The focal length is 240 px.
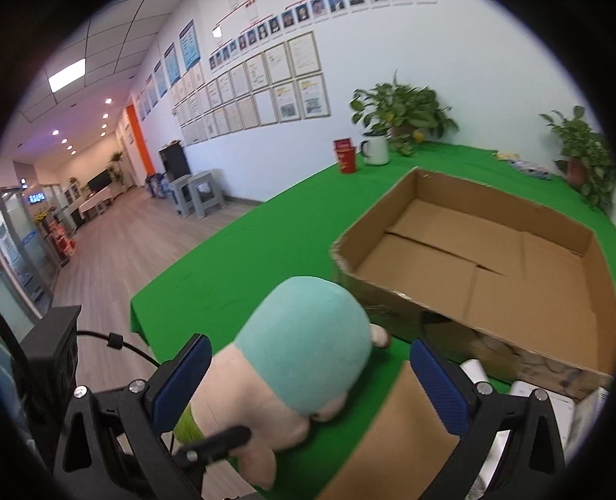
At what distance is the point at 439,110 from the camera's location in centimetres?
75.8

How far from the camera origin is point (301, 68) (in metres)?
1.051

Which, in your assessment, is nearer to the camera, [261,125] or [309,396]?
[309,396]

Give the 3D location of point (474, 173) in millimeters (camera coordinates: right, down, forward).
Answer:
(491, -272, 542)

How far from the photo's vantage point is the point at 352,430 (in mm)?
170

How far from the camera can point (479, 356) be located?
16.0 centimetres

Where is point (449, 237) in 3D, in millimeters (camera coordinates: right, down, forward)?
(226, -44, 334)

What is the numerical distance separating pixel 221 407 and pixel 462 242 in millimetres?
381

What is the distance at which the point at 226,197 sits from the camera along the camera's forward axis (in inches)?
98.45

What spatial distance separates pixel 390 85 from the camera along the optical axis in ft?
2.556

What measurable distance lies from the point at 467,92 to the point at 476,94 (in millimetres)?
42

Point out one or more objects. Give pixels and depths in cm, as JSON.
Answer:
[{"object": "potted plant", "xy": [400, 108], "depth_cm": 71.3}, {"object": "plush toy", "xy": [304, 354], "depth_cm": 14.7}]

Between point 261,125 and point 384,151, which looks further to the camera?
point 261,125

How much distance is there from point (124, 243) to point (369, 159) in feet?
9.946

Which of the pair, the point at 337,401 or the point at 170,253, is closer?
the point at 337,401

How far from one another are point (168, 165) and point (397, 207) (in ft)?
10.511

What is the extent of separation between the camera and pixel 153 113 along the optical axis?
249.2cm

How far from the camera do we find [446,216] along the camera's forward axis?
0.381 metres
